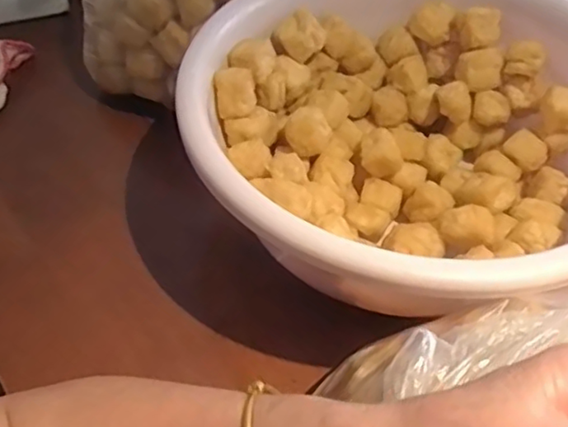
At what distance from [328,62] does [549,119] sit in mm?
185

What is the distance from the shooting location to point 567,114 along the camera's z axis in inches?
19.03

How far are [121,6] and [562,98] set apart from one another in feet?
1.20

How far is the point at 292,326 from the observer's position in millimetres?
442

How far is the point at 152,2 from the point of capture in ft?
1.68

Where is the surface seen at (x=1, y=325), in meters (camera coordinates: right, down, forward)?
(-0.220, 0.087, 0.469)

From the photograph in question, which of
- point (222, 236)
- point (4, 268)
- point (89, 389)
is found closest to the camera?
point (89, 389)

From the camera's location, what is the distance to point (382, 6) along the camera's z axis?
0.55 meters

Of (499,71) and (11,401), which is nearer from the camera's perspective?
(11,401)

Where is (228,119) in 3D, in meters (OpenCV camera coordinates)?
(-0.042, -0.071, 0.464)

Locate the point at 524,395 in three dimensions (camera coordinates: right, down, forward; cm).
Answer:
(8.6, 6.5, 22.1)

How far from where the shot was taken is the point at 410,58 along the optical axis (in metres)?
0.54

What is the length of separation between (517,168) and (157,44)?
0.32 meters

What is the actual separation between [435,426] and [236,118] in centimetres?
30.2

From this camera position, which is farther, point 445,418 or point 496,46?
point 496,46

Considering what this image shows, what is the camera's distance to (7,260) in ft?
1.53

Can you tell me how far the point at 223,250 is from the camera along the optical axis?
57.9 cm

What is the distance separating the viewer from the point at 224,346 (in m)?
0.44

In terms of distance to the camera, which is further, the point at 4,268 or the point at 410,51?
the point at 410,51

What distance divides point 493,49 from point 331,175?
0.18m

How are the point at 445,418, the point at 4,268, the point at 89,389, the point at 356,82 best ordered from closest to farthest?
the point at 445,418
the point at 89,389
the point at 4,268
the point at 356,82

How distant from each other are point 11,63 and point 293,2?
0.995 feet

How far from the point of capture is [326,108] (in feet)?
1.63
